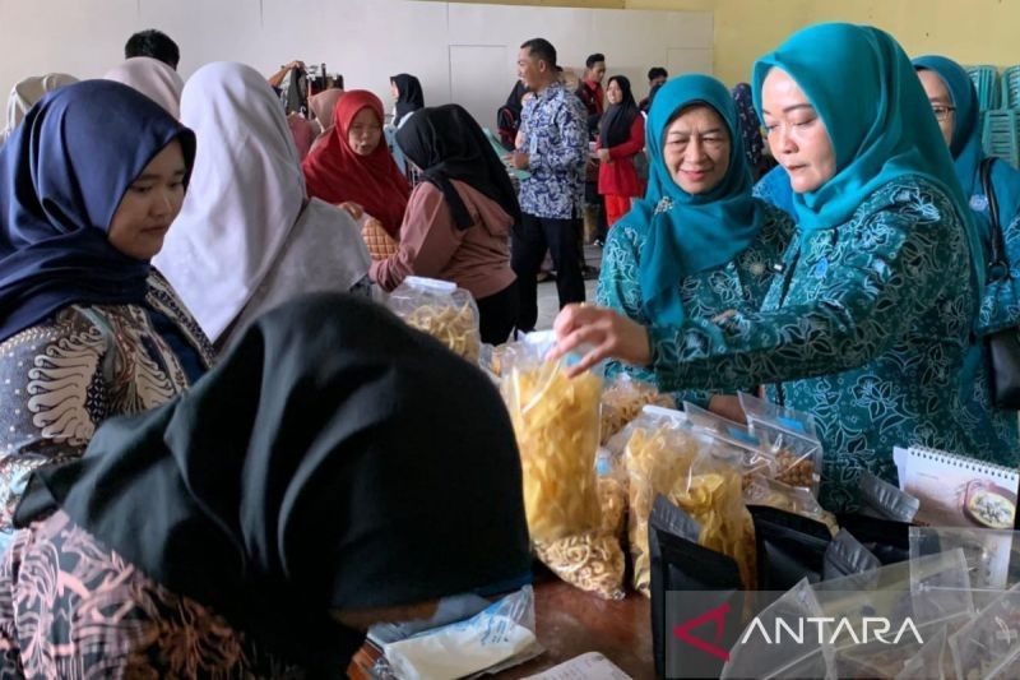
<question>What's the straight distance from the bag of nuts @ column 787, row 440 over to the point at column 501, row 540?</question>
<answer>0.85m.</answer>
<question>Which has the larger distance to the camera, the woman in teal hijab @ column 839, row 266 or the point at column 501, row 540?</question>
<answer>The woman in teal hijab @ column 839, row 266.</answer>
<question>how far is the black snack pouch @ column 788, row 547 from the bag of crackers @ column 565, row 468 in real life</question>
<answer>0.37m.</answer>
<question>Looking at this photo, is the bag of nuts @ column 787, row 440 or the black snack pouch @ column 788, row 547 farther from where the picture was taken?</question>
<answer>The bag of nuts.</answer>
